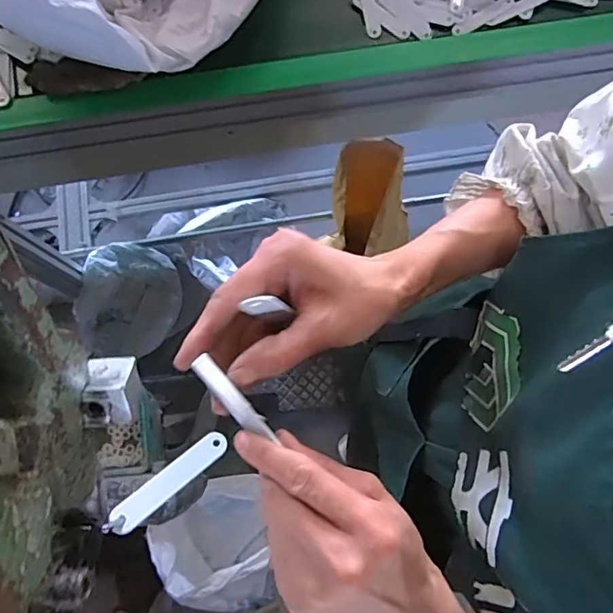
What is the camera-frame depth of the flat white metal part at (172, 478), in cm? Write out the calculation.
Edges: (106, 534), (224, 436)
True size parallel to the image plane ≈ 10.3 cm
Size in pixels = √((224 − 106)² + (534 − 436)²) = 153 px
Focal length ≈ 510 px
Distance from the camera = focal length × true size ÷ size in pixels = 510 × 10.3 ÷ 153 = 34.3 cm
